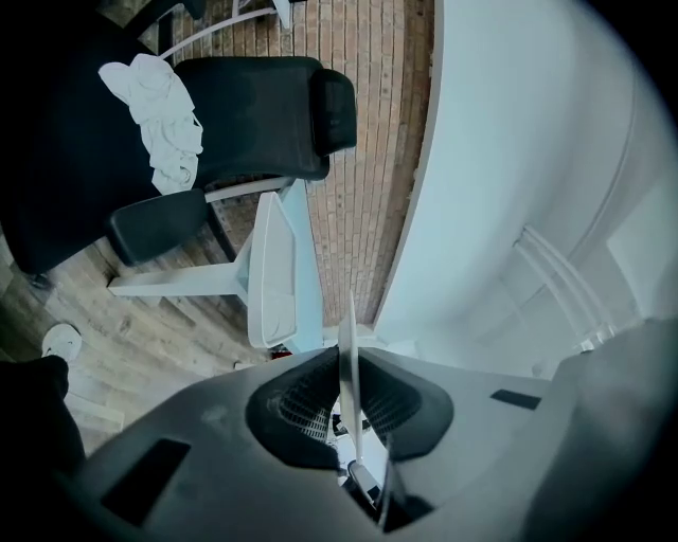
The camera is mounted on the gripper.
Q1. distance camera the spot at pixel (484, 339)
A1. 1.831 m

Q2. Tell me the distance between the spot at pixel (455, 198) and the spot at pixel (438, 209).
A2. 0.136 m

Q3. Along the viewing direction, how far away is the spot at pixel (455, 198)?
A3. 0.863 m

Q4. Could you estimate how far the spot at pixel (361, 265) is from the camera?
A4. 1.419 m

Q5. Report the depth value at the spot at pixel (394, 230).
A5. 1.174 m

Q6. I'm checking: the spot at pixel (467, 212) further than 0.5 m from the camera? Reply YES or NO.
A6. YES

